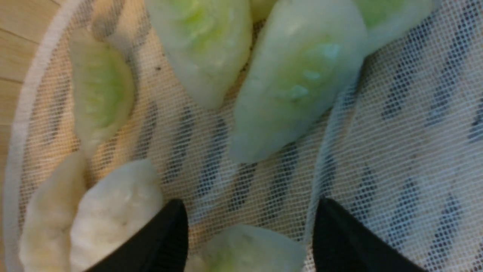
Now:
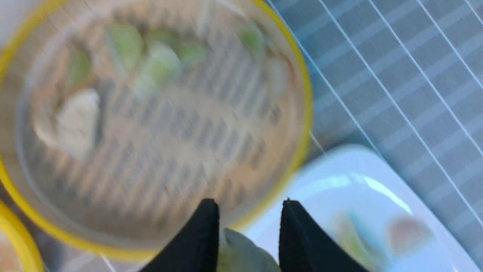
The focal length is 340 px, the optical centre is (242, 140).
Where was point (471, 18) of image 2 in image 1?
out of view
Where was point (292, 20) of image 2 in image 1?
out of view
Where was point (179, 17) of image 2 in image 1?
out of view
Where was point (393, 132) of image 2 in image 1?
out of view
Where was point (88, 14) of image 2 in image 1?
out of view
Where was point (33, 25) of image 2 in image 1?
out of view
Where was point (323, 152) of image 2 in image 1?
out of view
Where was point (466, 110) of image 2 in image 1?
out of view
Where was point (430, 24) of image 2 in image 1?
out of view
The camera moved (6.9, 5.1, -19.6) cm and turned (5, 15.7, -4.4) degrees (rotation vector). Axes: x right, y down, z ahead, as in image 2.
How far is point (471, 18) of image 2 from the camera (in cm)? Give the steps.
Match in image 1: out of view, so can't triangulate
Depth by eye ≈ 38.2 cm
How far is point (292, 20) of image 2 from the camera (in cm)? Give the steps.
Match in image 1: out of view, so can't triangulate
Depth by eye ≈ 36.2 cm
